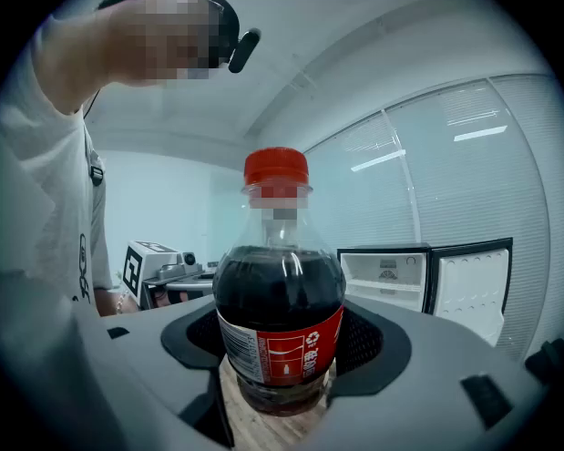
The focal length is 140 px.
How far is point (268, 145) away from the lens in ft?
7.231

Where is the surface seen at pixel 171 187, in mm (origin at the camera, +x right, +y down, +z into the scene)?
(-1605, -556, 1655)

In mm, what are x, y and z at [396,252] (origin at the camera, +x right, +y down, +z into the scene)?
(459, 110, 452)

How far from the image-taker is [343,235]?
1186mm

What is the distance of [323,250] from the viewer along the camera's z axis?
76 mm

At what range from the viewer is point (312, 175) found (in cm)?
147.9

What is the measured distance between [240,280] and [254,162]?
0.061 metres

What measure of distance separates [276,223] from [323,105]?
1994 millimetres

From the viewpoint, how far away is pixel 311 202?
148.8 cm

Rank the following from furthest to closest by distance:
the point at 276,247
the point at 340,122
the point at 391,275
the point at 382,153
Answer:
1. the point at 340,122
2. the point at 382,153
3. the point at 391,275
4. the point at 276,247

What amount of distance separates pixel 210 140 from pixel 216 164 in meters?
0.498

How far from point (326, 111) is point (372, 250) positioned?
1626 mm

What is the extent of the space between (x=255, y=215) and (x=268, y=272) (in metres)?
0.031

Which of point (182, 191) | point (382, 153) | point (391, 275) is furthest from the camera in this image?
point (182, 191)

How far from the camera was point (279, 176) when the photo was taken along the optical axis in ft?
0.219

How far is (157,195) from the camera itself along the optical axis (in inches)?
60.35

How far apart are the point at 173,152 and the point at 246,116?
4.466 ft

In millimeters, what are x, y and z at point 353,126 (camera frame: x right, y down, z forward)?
(696, -962, 1072)

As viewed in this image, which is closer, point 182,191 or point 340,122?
point 340,122

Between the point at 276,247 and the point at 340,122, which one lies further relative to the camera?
the point at 340,122

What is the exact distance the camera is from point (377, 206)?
0.952 m

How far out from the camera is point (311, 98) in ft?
4.789

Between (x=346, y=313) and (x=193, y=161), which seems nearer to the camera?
(x=346, y=313)
